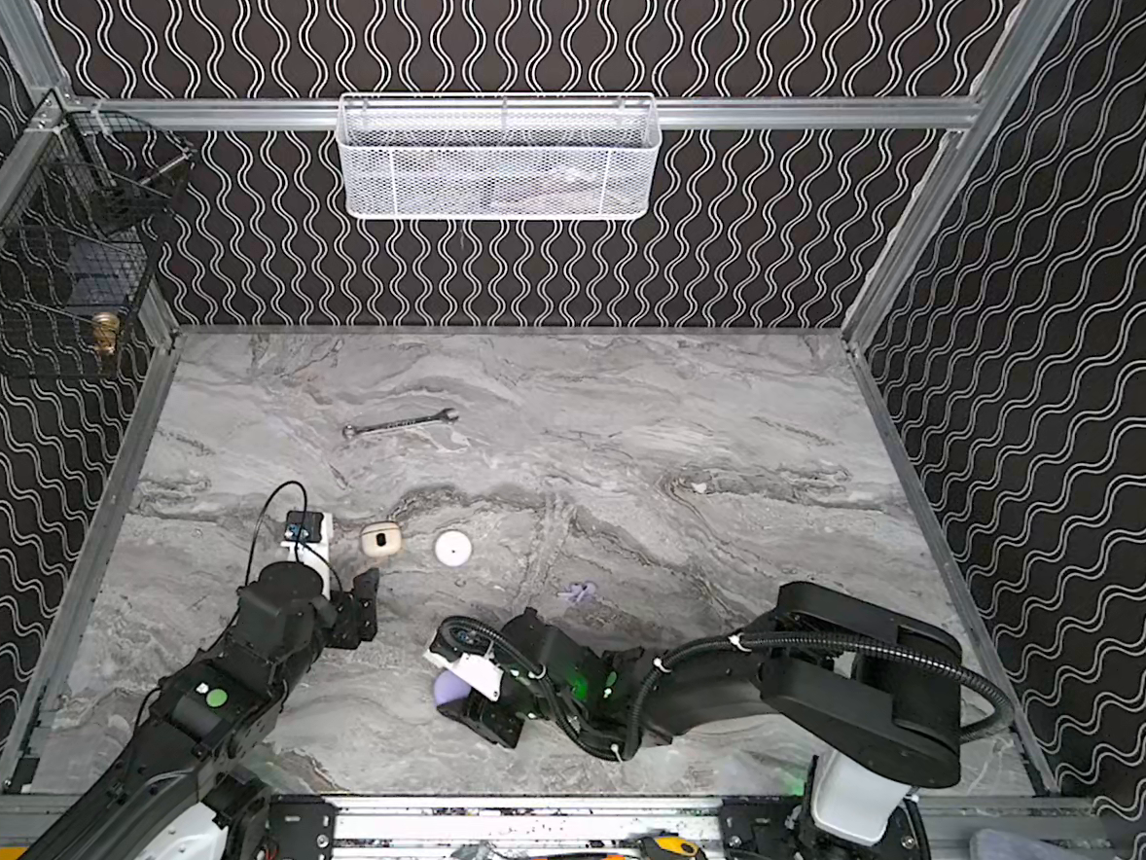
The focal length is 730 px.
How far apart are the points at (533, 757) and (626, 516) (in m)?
0.344
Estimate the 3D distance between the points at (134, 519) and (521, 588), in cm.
54.4
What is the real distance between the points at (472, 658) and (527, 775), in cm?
17.1
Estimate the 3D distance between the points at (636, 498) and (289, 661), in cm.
55.5
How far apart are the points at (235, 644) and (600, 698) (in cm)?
33.5
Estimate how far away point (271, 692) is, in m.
0.616
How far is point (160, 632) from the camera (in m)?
0.907
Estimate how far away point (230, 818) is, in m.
0.637
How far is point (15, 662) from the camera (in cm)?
88.1
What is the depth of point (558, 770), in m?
0.809
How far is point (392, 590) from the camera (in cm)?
94.0
